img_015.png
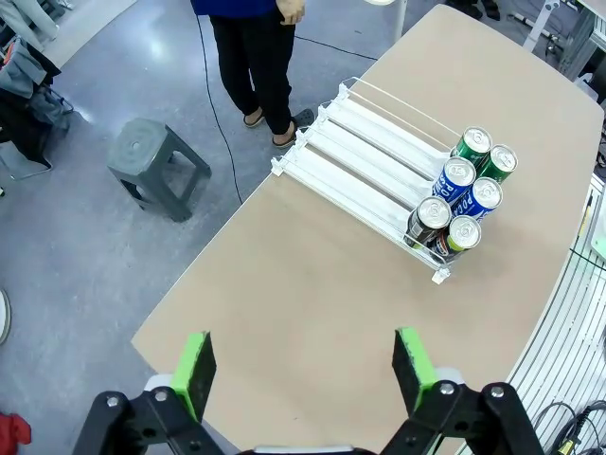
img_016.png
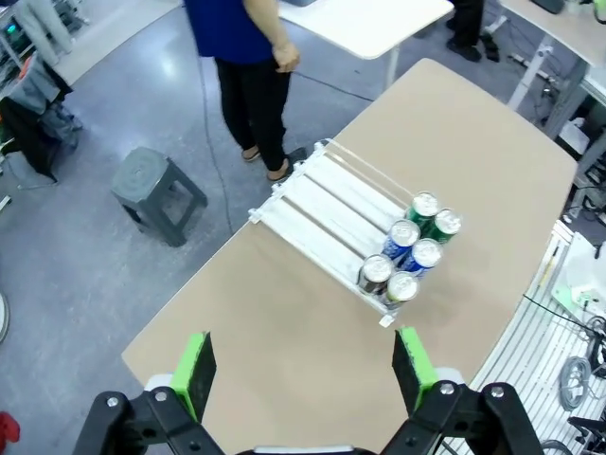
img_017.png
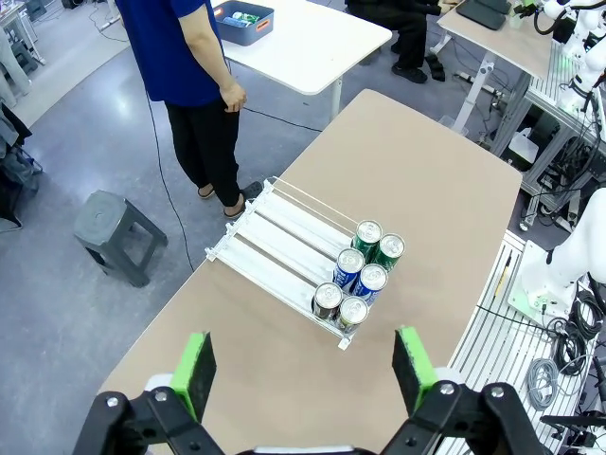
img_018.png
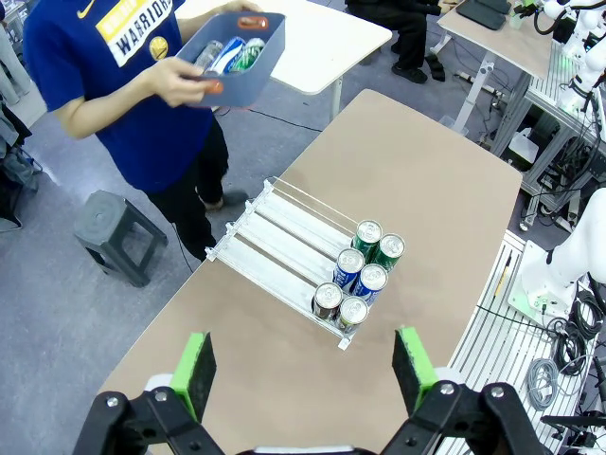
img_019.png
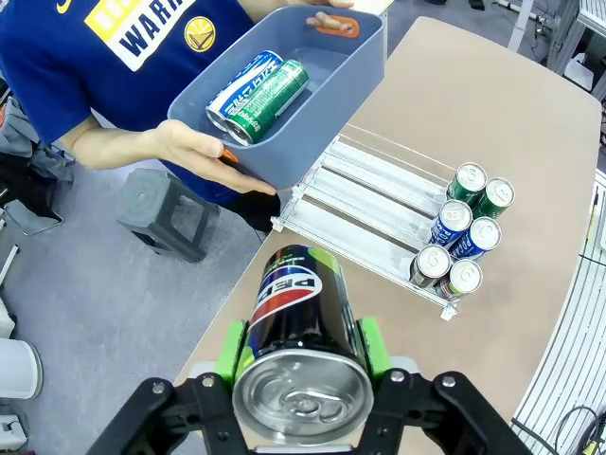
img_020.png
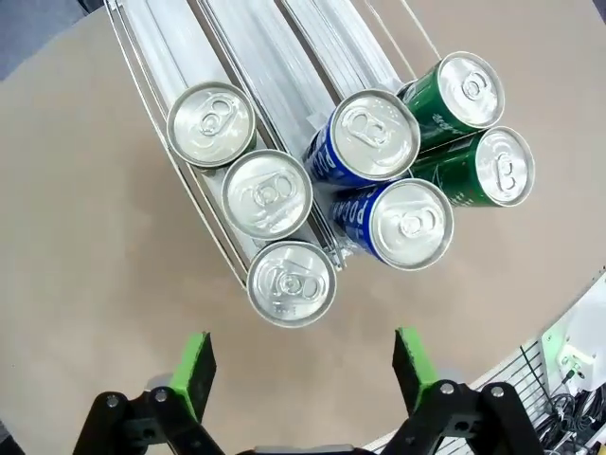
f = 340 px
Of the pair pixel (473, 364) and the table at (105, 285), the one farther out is pixel (473, 364).
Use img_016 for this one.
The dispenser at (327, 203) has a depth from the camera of 2.5 feet.
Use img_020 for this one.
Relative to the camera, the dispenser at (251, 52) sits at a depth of 1.0 feet.
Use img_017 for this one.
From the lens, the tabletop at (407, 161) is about 3.0 feet away.
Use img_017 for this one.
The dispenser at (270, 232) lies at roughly 2.7 feet from the camera.
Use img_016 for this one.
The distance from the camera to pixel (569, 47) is 3.0 feet.
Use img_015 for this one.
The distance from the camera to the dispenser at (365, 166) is 2.1 feet.
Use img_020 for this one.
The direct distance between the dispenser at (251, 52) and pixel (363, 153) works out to 0.7 feet.
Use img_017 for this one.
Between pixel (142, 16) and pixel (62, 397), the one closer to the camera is pixel (142, 16).
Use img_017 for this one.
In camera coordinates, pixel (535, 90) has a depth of 4.2 feet.
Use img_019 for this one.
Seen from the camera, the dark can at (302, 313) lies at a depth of 0.4 feet.
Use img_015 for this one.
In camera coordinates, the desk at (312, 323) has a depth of 1.9 feet.
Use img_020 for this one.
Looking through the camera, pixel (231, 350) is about 1.0 feet away.
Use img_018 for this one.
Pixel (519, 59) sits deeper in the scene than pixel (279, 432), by 1.6 feet.
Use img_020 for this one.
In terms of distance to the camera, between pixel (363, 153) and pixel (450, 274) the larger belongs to pixel (450, 274).
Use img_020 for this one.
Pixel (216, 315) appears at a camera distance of 1.0 feet.
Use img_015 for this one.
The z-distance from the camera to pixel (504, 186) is 2.0 feet.
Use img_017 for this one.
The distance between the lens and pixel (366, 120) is 3.2 feet.
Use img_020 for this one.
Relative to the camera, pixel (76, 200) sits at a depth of 0.9 feet.
